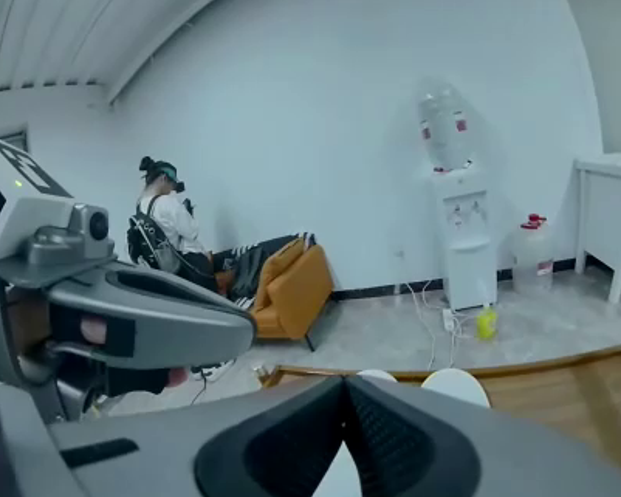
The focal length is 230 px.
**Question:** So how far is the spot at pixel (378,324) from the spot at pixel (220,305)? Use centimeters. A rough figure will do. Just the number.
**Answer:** 148

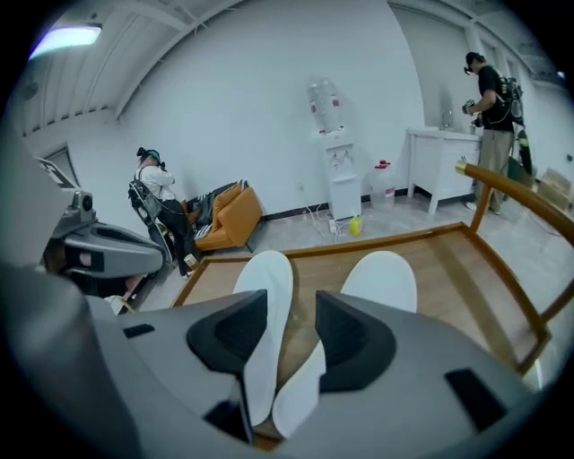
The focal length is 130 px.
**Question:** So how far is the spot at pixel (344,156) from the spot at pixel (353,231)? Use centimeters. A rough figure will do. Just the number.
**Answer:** 67

